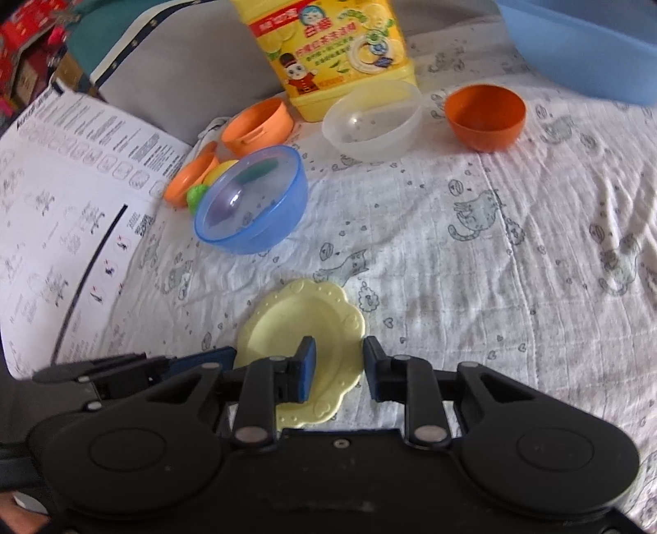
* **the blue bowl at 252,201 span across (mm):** 91
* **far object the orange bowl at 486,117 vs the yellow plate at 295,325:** orange bowl
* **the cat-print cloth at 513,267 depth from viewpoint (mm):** 161
